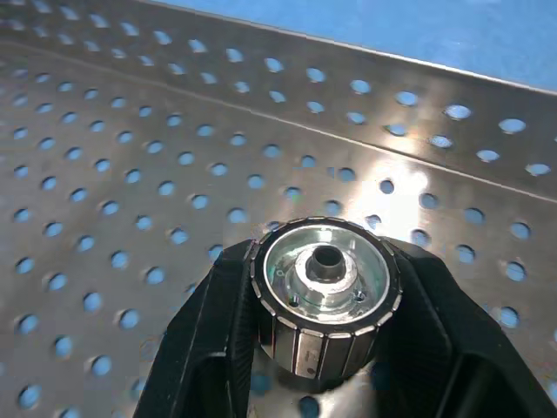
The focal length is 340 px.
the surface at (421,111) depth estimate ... 4.6 inches
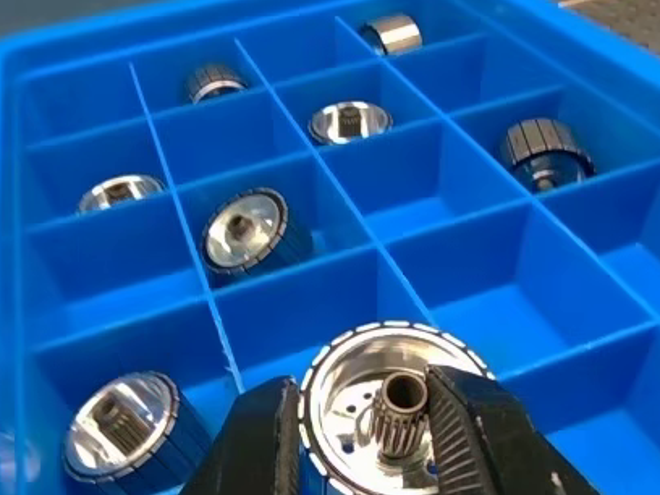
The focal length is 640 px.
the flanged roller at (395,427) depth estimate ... 4.3 inches
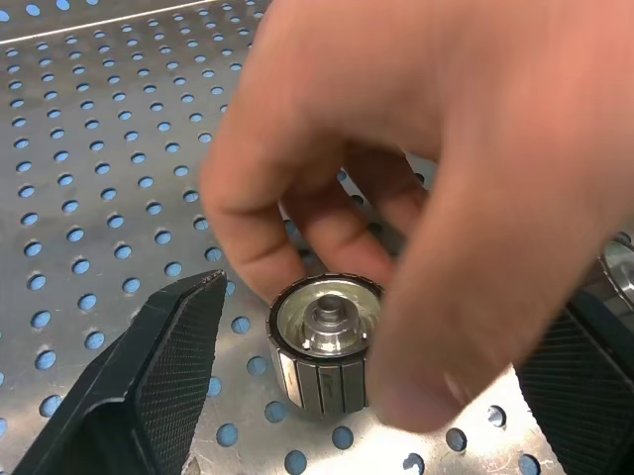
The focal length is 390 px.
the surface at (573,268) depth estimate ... 2.5 inches
